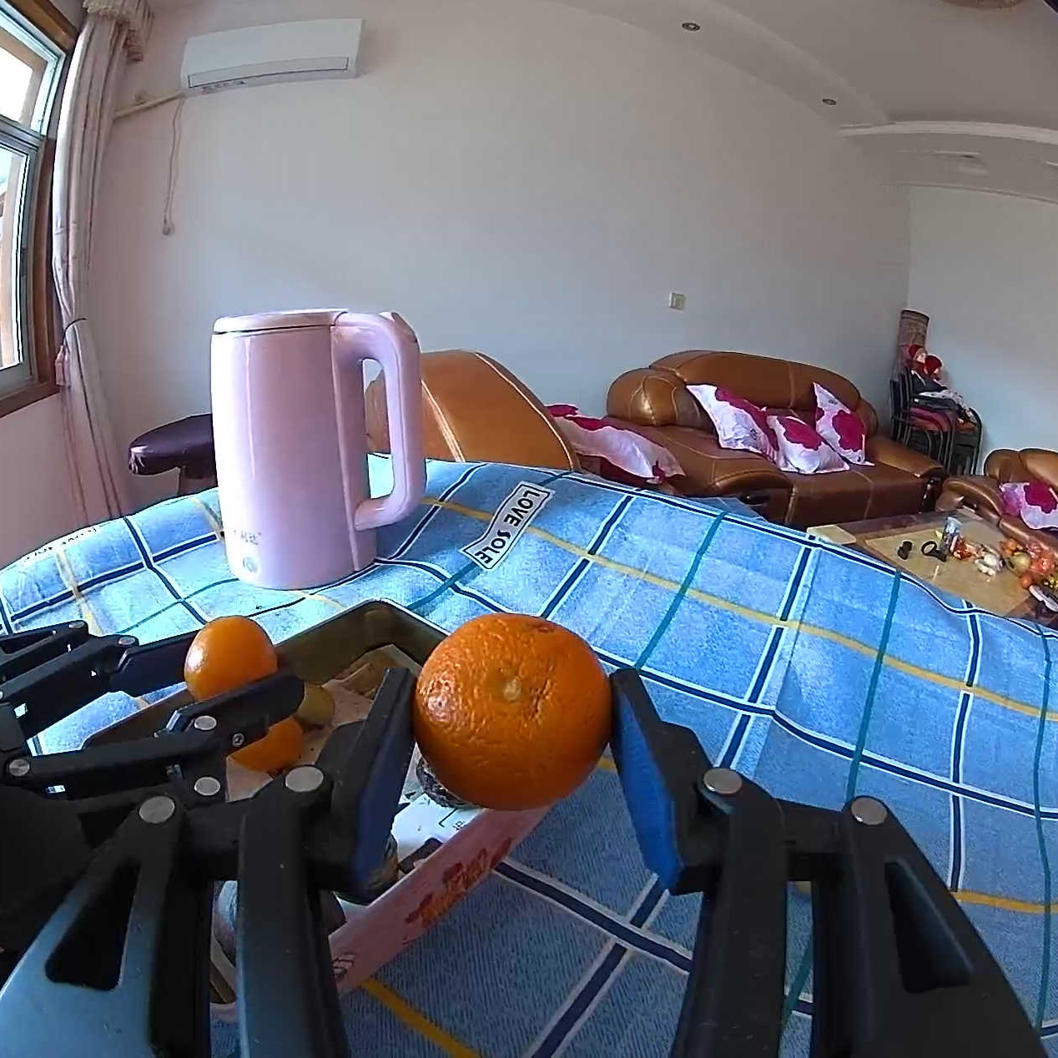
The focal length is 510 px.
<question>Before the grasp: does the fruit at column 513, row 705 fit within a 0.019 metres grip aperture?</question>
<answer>Nope</answer>
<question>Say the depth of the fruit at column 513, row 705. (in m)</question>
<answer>0.099 metres</answer>
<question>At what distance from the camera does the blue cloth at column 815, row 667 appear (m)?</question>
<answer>0.284 metres</answer>
